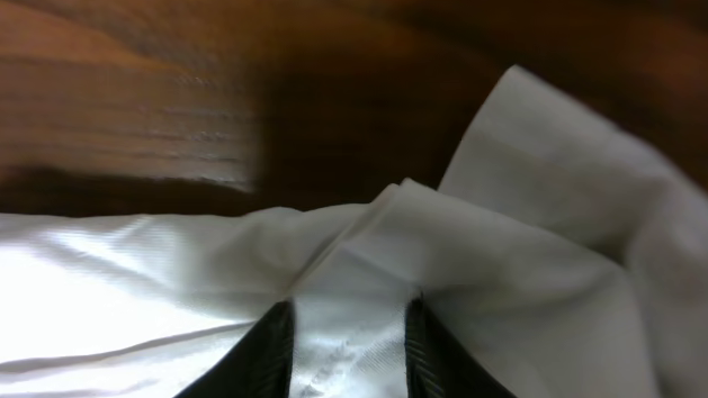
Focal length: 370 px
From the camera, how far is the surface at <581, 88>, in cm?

About 8.9 cm

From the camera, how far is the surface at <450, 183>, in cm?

About 8.7 cm

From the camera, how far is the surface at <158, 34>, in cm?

About 8.1 cm

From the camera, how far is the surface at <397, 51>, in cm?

About 8.5 cm

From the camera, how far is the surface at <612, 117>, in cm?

About 9.1 cm

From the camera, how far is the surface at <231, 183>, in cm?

About 9.1 cm

